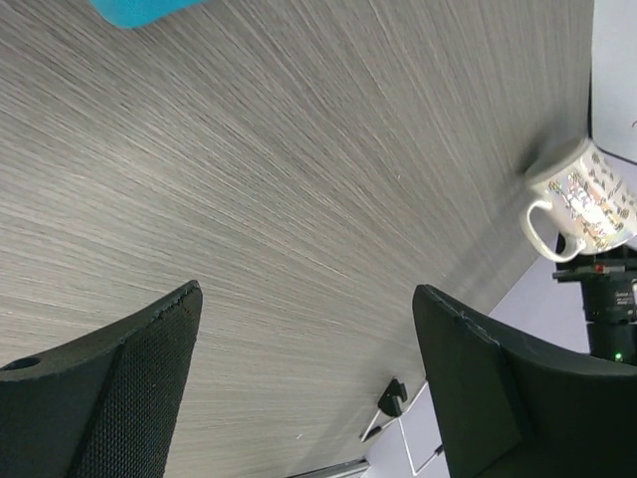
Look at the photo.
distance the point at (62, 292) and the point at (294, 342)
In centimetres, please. 22.9 cm
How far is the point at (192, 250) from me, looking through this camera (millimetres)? 257 mm
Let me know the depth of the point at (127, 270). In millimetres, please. 236 mm
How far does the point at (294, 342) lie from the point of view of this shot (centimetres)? 39.8 cm
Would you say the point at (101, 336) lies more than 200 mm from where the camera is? no
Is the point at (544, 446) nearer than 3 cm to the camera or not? no
